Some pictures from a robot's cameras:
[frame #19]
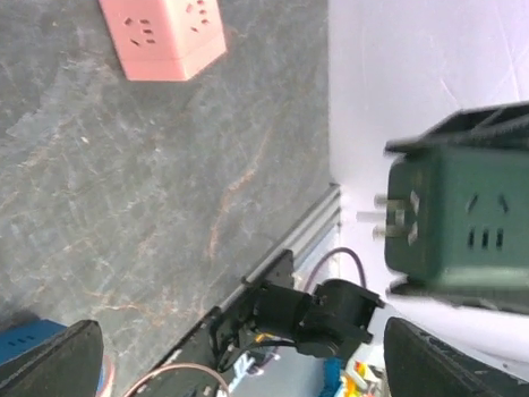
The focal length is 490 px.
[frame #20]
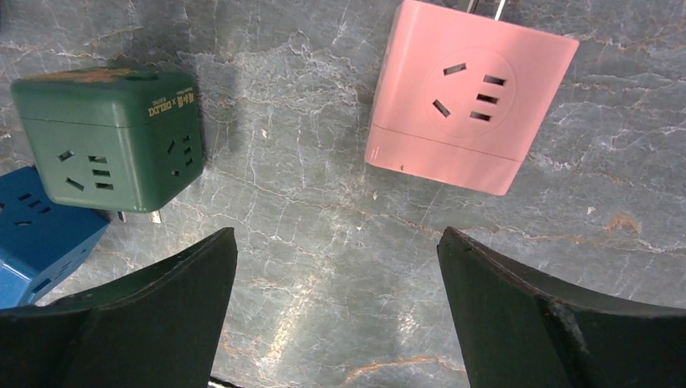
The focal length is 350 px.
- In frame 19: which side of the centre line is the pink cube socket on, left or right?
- Left.
